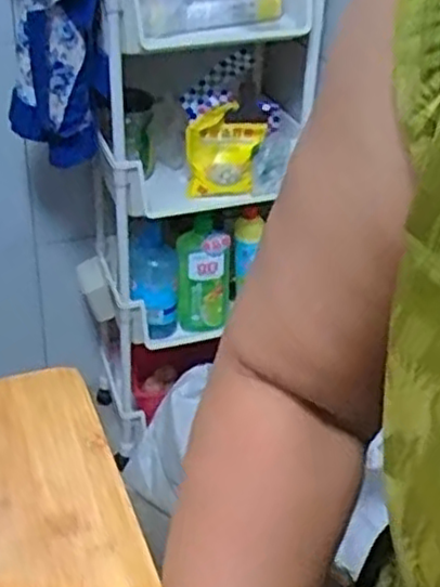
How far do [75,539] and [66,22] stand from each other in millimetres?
743

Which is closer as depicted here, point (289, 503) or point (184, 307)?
point (289, 503)

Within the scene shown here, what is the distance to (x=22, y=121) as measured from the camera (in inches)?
42.66

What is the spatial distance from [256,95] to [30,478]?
2.884ft

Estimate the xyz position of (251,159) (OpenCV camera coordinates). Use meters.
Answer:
(0.052, -0.222, 1.246)

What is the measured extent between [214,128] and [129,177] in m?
0.170

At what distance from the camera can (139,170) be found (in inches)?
46.39

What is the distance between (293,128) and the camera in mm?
1240

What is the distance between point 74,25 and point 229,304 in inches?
24.18

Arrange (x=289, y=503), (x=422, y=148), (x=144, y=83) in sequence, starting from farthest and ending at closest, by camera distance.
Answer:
(x=144, y=83) > (x=289, y=503) > (x=422, y=148)

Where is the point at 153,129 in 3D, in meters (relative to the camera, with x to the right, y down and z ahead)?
(-0.116, -0.285, 1.288)

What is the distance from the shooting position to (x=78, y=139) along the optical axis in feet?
3.656

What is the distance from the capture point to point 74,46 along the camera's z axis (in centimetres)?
101.6

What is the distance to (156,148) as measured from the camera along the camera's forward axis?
4.293 feet

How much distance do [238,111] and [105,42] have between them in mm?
276

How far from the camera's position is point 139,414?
1.479m

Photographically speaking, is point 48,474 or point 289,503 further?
point 48,474

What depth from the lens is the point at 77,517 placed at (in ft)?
1.557

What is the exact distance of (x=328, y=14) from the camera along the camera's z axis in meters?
1.099

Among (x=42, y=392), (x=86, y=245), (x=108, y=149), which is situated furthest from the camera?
(x=86, y=245)

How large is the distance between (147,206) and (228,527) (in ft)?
2.960

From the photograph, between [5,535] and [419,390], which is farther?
[5,535]

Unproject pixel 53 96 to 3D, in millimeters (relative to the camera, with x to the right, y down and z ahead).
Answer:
(-240, -284, 1054)
